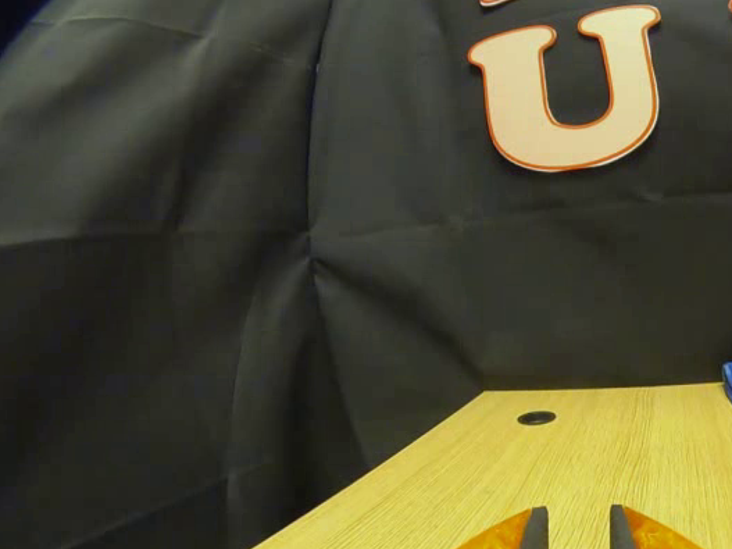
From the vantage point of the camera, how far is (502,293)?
26.52 inches

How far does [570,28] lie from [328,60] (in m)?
0.434

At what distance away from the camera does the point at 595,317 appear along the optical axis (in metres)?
0.590

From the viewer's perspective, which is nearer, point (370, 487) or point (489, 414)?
point (370, 487)

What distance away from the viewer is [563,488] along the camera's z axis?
1.097ft

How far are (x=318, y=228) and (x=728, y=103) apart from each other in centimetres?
68.1

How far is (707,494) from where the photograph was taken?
0.243 m

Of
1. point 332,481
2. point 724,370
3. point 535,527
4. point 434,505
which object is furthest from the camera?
point 332,481

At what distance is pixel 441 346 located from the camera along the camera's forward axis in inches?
29.11

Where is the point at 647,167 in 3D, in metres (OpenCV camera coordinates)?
(0.374, -0.186, 0.516)

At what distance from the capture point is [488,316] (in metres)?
0.694

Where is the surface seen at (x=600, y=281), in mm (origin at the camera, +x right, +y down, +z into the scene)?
(338, 7, 580)

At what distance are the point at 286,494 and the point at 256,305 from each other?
330 mm

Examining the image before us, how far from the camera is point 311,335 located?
75.2 cm

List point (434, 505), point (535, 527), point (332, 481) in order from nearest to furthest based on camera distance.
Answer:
point (535, 527) → point (434, 505) → point (332, 481)

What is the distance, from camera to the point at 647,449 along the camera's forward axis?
0.363m

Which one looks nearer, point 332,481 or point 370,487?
point 370,487

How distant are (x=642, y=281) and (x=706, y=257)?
0.103m

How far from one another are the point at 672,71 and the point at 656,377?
1.776 ft

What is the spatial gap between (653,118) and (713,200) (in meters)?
0.164

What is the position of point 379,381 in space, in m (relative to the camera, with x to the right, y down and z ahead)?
(0.018, 0.208, 0.765)

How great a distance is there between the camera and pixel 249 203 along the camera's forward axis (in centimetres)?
68.1

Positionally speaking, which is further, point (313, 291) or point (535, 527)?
point (313, 291)
